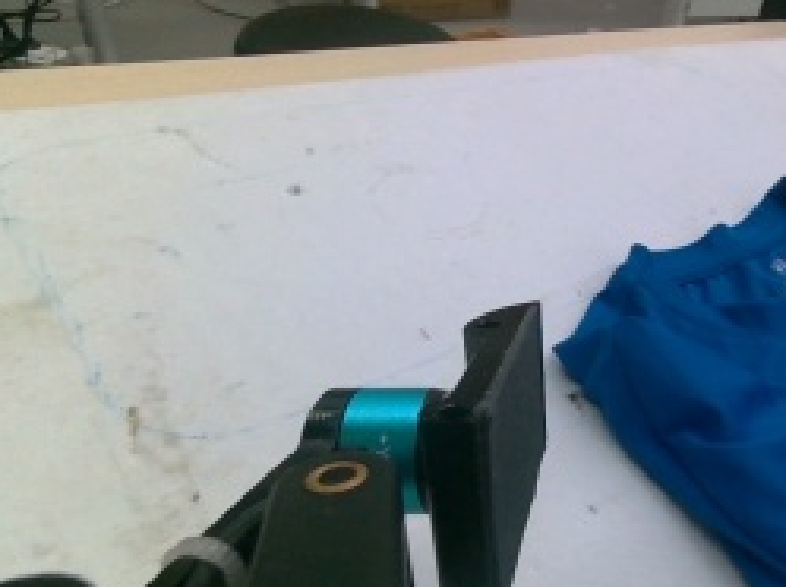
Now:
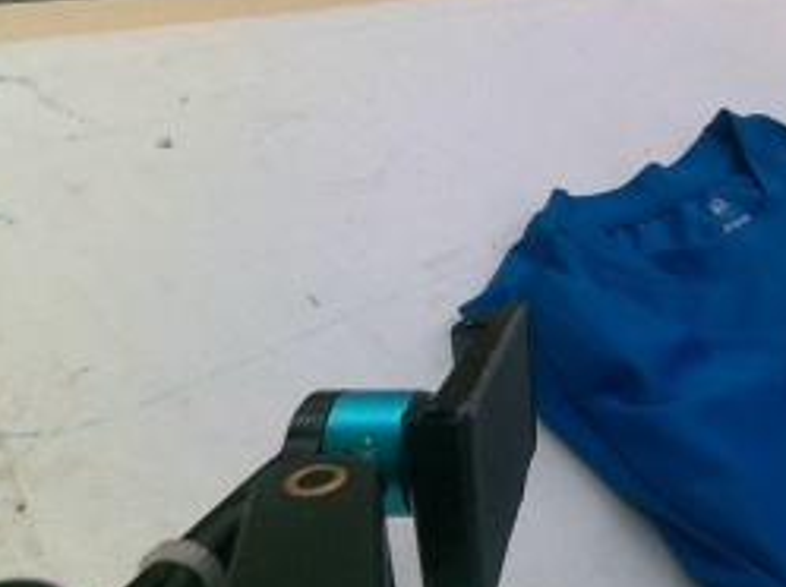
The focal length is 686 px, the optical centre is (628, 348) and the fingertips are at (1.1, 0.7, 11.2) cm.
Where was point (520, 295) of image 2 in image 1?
[612, 340]
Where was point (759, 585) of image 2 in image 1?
out of view
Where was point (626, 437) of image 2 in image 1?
[706, 471]
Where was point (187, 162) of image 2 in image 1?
[314, 207]
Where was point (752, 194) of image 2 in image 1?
out of view
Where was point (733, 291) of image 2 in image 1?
out of view
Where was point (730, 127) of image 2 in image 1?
out of view
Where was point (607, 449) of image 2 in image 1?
[687, 481]
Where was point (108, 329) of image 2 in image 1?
[256, 350]
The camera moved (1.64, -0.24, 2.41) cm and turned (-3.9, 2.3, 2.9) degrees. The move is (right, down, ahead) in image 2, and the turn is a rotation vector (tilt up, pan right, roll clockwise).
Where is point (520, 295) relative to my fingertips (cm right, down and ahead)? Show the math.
Match in image 1: (612, 340)
Lens distortion: small
Without the rotation = (612, 340) rotated by (3.9, -2.3, -2.9) degrees = (583, 295)
Disparity in x = 583 − 520 = 63 px
Pixels from centre = 583 − 628 = -45 px
Depth = (focal length × move right − pixels from centre × move ahead) ÷ disparity = (686 × 1.64 − (-45) × 2.41) ÷ 63 = (1125.04 − (-108.45)) ÷ 63 = 1233.49 ÷ 63 = 19.6 cm
Right of the camera = (x − centre x) × depth ÷ focal length = (520 − 628) × 19.6 ÷ 686 = -3.1 cm
Down from the camera = (y − centre y) × depth ÷ focal length = (295 − 348) × 19.6 ÷ 686 = -1.5 cm
Offset = (right, down, depth) − fingertips = (-3.1, -1.5, 19.6) − (1.1, 0.7, 11.2) = (-4.2, -2.2, 8.4) cm
Between the fingers? no
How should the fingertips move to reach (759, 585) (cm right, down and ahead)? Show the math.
Match in image 1: out of view, so can't triangulate
Depth ≈ 15.8 cm
Right of the camera = (x − centre x) × depth ÷ focal length = (759 − 628) × 15.8 ÷ 686 = 3.0 cm
Down from the camera = (y − centre y) × depth ÷ focal length = (585 − 348) × 15.8 ÷ 686 = 5.5 cm
Offset = (right, down, depth) − fingertips = (3.0, 5.5, 15.8) − (1.1, 0.7, 11.2) = (1.9, 4.8, 4.6) cm
Between the fingers? no
